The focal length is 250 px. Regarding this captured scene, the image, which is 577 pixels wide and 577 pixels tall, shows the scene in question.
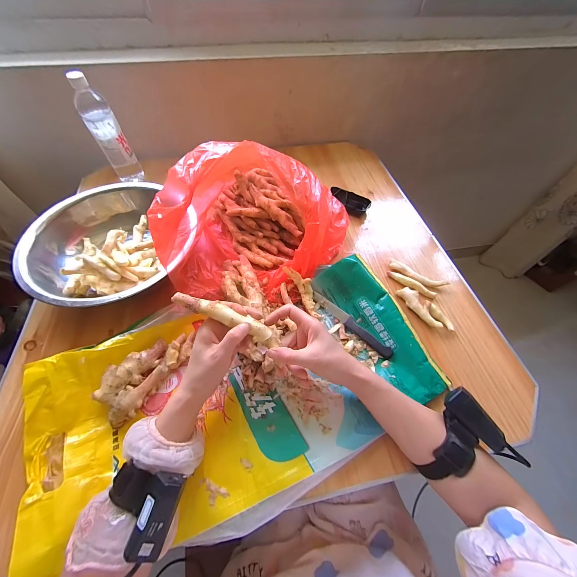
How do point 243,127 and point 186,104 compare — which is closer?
point 186,104

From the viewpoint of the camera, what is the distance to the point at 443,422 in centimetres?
31.5

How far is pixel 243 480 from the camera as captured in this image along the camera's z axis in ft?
1.016

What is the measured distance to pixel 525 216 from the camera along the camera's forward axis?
4.245ft

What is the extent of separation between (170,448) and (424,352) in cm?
39.1

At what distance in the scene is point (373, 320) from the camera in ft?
1.429

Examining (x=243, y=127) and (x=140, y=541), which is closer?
(x=140, y=541)

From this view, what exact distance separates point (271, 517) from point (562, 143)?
1672 millimetres

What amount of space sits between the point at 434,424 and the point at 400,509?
23.9 centimetres

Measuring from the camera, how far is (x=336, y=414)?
0.362 meters

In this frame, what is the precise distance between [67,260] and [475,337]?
770mm

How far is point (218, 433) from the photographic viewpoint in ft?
1.132

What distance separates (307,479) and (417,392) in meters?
0.205

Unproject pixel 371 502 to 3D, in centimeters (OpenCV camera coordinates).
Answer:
(13.8, 35.6, 40.8)

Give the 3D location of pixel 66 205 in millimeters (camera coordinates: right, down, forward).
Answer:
(-437, -163, 483)

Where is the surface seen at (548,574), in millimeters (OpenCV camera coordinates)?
(224, 246, 211)

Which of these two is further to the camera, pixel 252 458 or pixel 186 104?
pixel 186 104

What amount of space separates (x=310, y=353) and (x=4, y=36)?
969 millimetres

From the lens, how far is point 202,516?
29.5 cm

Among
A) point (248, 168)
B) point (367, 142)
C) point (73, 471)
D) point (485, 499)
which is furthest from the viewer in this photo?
point (367, 142)

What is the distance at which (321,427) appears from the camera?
13.82 inches

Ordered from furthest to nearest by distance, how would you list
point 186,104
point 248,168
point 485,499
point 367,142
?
point 367,142 → point 186,104 → point 248,168 → point 485,499

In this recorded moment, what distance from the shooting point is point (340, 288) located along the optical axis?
1.530 ft
